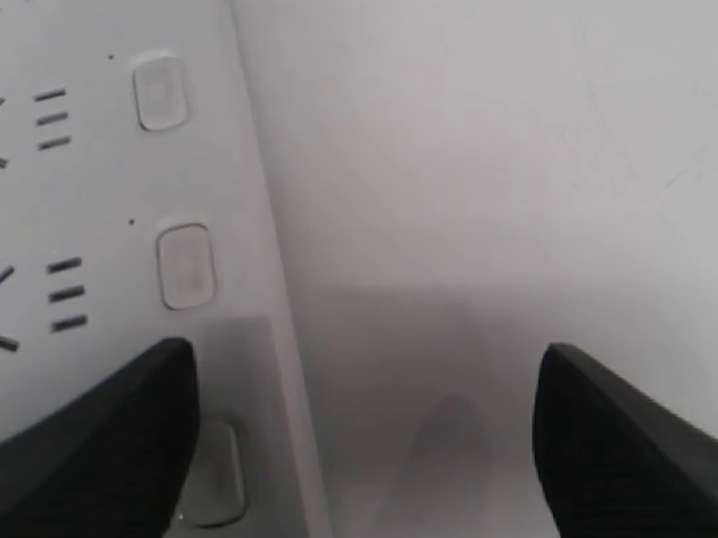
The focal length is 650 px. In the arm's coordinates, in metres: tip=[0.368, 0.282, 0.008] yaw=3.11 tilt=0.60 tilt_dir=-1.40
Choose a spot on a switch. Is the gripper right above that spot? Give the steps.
Switch: pixel (214, 474)
Where the gripper would land: (377, 419)
Error right in the image: about -0.027 m
Error up in the image: about -0.009 m
Image right, in the arm's axes = (cos(yaw), sin(yaw)) = (cos(3.11), sin(3.11)) = (-1.000, 0.032)
Image up, in the arm's axes = (-sin(yaw), cos(yaw)) = (-0.032, -1.000)
Move = error right * image right + error up * image up = -0.027 * (-1.000, 0.032) + (-0.009) * (-0.032, -1.000) = (0.027, 0.008) m
Target = tip + move = (0.368, 0.282) + (0.027, 0.008) = (0.395, 0.290) m
Distance to move = sqrt(0.027^2 + 0.008^2) = 0.028 m
Lined up (within 0.02 m)? 0.028 >= 0.02, so no
